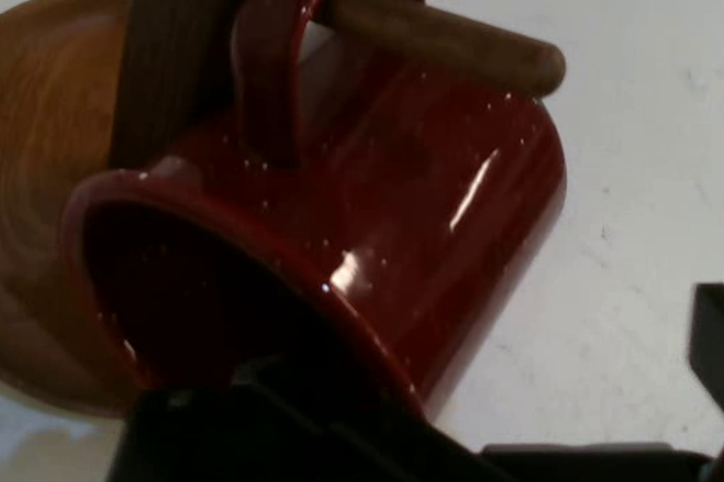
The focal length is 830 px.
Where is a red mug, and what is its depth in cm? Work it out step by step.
Location: (362, 210)
Edge pixels: (217, 115), (479, 340)
Size in the image = √((479 − 217)² + (340 − 115)²) = 345 px
True size ≈ 7.3 cm
Distance from the camera = focal length × true size / size in the image = 830 × 7.3 / 345 = 17.6 cm
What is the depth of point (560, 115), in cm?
36.4
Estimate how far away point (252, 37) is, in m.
0.151
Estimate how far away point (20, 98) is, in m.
0.270
